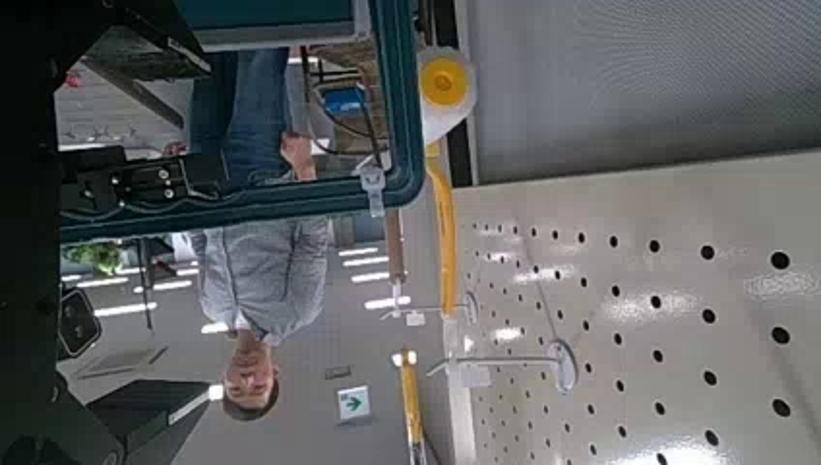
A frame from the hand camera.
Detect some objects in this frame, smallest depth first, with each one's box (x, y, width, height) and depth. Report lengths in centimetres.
- teal plastic frame: [60, 0, 366, 244], 13.4 cm
- white pegboard: [455, 153, 366, 312], 19.5 cm
- yellow tool: [426, 141, 31, 179], 26.5 cm
- metal pegboard hook: [426, 339, 151, 56], 30.3 cm
- yellow tool: [401, 349, 21, 95], 43.7 cm
- green exit sign: [337, 386, 35, 36], 323.4 cm

